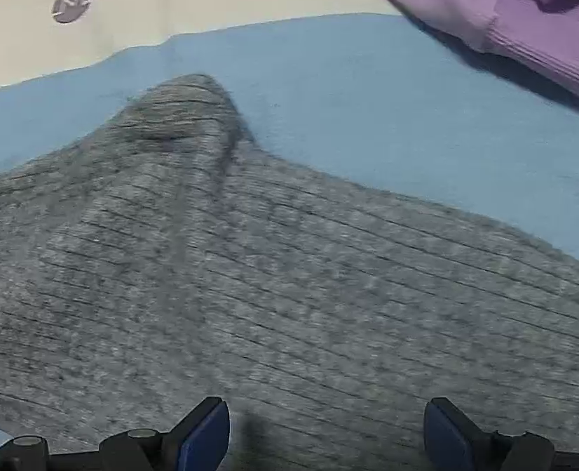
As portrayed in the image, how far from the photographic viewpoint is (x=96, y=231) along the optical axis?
218 mm

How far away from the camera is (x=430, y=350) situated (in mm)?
182

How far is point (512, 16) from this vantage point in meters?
0.23

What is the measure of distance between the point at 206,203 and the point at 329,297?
6.1 cm

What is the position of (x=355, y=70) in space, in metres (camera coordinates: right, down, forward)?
(0.031, -0.081, 0.245)

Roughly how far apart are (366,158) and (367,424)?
0.12 meters

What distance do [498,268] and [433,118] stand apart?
0.08 m

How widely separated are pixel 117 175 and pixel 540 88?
0.20 meters

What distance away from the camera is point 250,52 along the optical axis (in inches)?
10.41

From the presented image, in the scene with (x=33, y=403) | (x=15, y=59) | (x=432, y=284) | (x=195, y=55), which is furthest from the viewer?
(x=15, y=59)

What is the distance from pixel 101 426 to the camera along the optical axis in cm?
21.6

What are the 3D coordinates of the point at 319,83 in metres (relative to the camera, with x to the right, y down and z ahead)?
(0.014, -0.074, 0.248)

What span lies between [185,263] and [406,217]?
3.50 inches

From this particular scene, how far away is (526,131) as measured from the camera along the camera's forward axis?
0.22 metres

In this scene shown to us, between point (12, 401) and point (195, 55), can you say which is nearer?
point (12, 401)

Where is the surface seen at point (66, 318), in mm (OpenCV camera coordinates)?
(-102, 36, 221)

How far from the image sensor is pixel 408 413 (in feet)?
0.59

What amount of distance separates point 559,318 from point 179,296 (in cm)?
14.8

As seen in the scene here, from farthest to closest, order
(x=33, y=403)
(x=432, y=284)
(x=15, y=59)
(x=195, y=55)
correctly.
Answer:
(x=15, y=59)
(x=195, y=55)
(x=33, y=403)
(x=432, y=284)

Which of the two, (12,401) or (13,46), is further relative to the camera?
(13,46)

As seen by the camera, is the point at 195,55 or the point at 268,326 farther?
the point at 195,55

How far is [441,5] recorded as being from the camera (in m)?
0.22

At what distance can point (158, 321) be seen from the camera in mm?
212
